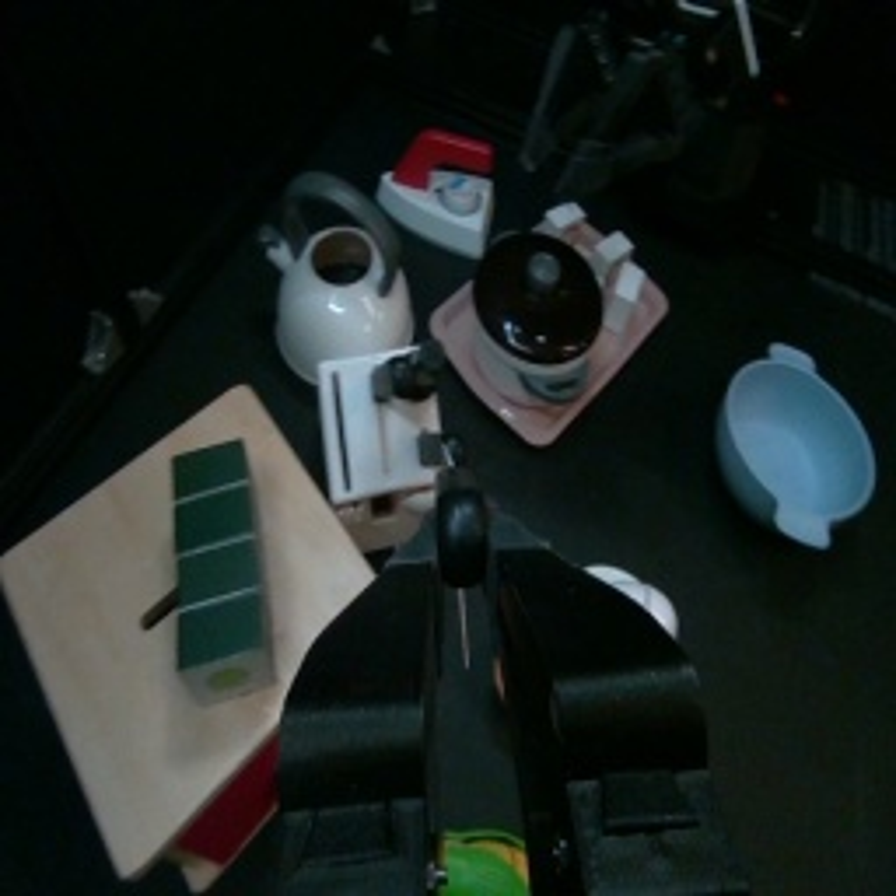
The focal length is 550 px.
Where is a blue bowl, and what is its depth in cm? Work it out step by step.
Location: (792, 442)
Opposite edges: (735, 499), (850, 402)
Size in pixels = sqrt((850 - 735)^2 + (499 - 402)^2) = 150 px
Physical size ≈ 12.9 cm
Depth = focal length * physical size / size in pixels = 550 * 12.9 / 150 = 47.3 cm
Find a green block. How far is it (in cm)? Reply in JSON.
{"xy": [225, 561], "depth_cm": 25.9}
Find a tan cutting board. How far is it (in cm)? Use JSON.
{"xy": [124, 649], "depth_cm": 26.9}
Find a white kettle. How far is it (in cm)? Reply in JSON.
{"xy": [334, 299], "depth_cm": 45.2}
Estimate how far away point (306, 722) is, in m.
0.073
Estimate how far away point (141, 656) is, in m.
0.269
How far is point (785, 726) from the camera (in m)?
0.397
